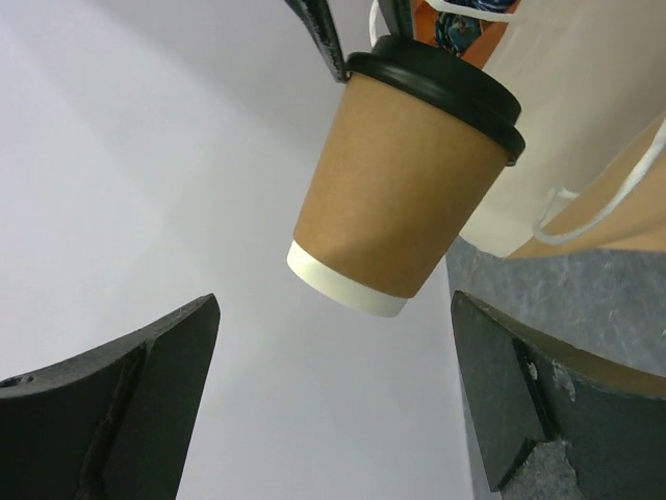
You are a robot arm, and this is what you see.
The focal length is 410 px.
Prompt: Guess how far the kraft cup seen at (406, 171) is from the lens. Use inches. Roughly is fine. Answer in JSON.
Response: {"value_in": 6}

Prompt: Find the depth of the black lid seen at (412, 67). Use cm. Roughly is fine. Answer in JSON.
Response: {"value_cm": 15}

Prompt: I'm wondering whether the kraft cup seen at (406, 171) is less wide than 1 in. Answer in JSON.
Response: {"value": false}

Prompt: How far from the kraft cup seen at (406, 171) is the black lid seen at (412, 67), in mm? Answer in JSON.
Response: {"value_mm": 38}

